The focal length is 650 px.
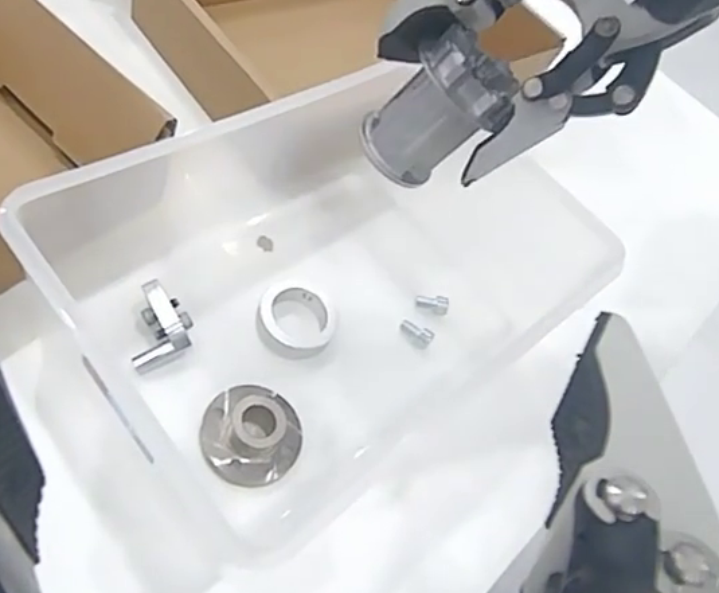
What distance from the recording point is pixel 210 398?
361mm

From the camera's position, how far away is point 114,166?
30.6 cm

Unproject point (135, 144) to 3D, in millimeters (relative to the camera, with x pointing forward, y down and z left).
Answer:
(373, -92, 135)

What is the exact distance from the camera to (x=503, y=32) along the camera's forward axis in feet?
1.99

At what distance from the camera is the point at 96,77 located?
374 mm

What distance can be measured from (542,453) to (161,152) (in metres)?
0.30

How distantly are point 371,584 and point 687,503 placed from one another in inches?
10.94

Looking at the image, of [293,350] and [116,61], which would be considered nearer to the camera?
[293,350]

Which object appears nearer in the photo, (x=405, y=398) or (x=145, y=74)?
(x=405, y=398)

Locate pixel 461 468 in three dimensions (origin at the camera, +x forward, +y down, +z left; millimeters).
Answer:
(400, 103, -60)

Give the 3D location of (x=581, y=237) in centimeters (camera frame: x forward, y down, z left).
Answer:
(41.8, -3.6, -13.4)

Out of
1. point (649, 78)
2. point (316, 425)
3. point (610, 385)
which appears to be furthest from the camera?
point (316, 425)

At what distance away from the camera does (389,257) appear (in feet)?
1.55

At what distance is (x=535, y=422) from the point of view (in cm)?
44.0

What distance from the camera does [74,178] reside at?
29.2 cm

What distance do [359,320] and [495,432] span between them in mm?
110

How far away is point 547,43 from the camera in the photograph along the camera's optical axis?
1.915 ft

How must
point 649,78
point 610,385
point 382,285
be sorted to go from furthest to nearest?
point 382,285 > point 649,78 > point 610,385

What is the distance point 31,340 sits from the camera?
1.109ft

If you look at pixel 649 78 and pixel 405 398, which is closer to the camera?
pixel 649 78

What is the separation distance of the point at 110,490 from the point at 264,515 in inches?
3.21

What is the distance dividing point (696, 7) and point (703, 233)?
0.50m
